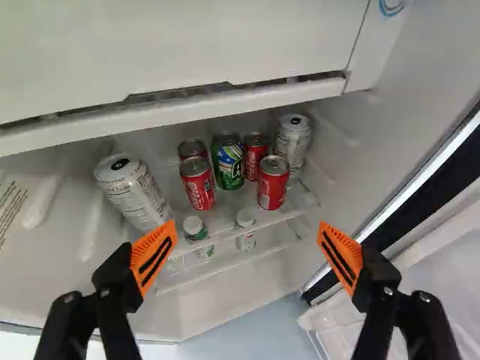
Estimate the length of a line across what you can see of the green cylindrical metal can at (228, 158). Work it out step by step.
Real size ≈ 11.9 cm
Endpoints: (225, 133), (232, 189)
Apparent size = sqrt((232 - 225)^2 + (189 - 133)^2) = 56 px
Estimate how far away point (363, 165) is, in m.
0.26
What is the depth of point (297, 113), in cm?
35.8
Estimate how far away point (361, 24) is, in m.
0.15
